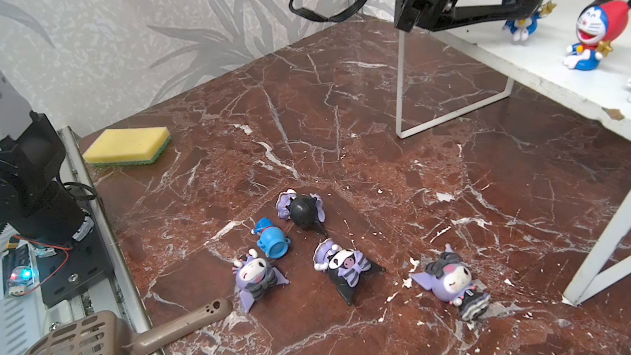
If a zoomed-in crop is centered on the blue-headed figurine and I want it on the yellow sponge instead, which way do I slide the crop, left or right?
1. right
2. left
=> 2
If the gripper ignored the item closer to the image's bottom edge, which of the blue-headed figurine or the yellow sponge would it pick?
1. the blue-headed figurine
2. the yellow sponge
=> 2
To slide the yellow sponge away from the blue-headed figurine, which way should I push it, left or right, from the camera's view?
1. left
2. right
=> 1
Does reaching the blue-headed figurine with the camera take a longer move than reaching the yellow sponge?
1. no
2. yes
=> 1
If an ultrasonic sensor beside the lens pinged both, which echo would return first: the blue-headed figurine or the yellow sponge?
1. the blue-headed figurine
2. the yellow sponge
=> 1
